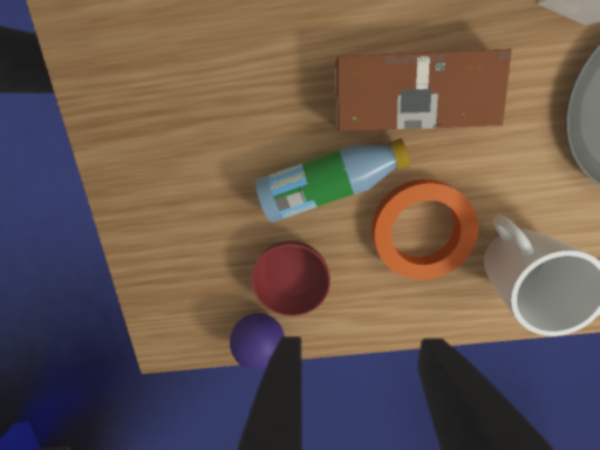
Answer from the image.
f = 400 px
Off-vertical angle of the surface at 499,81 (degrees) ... 90 degrees
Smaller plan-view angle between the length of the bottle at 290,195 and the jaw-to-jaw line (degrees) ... 21 degrees
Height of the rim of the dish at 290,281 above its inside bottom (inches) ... 1.2 inches
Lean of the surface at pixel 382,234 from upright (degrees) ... 90 degrees
